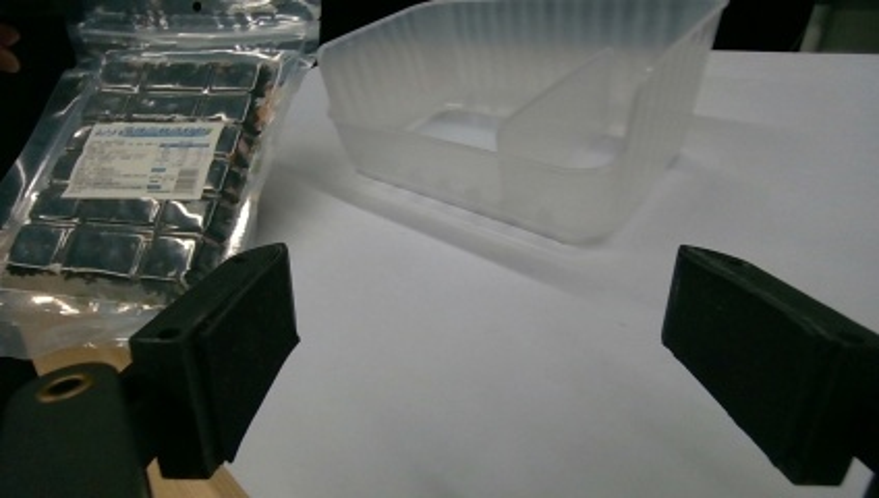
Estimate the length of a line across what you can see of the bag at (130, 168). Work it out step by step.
Actual span: about 16.0 cm
Edge pixels: (32, 135), (256, 212)
Apparent span = sqrt((256 - 32)^2 + (212 - 135)^2) = 237 px
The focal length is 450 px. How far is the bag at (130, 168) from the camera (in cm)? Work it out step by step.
Depth = focal length * actual span / apparent span = 450 * 16.0 / 237 = 30.4 cm
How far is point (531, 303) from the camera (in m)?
0.219
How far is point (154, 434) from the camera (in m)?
0.064
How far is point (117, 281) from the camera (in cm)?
26.1
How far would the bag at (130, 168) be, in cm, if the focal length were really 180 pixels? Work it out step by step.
Depth = focal length * actual span / apparent span = 180 * 16.0 / 237 = 12.2 cm
